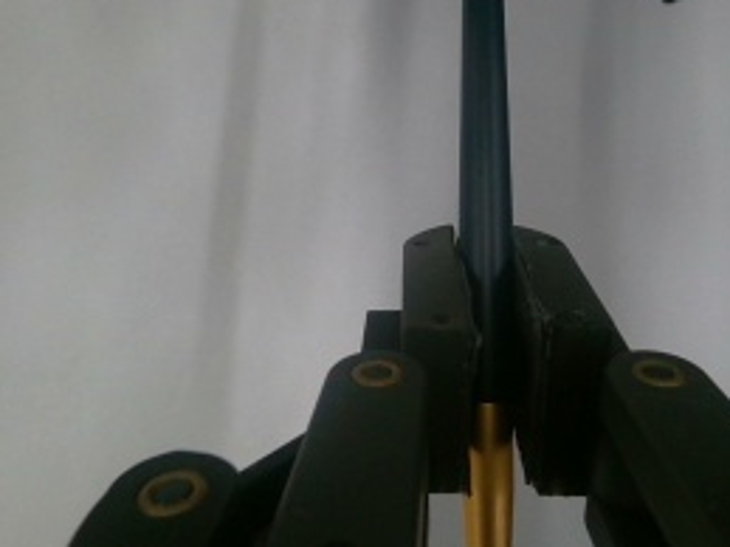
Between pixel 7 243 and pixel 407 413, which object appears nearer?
pixel 407 413

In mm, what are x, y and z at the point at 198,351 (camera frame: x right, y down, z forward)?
(-43, 20, 164)

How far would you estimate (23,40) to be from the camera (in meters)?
0.17

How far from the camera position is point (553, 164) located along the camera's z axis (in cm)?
17.9

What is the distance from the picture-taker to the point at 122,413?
16.0 cm

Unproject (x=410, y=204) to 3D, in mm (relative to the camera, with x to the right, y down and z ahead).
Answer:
(13, -20, 174)

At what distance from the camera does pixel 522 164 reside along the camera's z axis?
179mm

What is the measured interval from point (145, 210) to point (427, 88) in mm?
86

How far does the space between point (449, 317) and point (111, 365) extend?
115 mm

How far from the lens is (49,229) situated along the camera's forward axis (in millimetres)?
164

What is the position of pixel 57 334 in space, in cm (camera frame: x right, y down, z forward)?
(-7.7, 1.5, 16.1)

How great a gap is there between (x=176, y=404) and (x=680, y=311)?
146 mm

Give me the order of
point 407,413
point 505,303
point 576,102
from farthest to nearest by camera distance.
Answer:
1. point 576,102
2. point 505,303
3. point 407,413

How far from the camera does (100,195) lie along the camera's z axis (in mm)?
166

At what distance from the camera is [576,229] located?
0.18 meters

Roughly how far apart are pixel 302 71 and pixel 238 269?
5.9cm

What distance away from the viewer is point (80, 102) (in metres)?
0.17

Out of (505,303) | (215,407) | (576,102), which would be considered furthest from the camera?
(576,102)

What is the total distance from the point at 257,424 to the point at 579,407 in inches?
4.14

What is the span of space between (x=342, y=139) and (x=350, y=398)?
119mm

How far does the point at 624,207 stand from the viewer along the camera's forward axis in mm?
180

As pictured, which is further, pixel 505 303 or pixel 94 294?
pixel 94 294
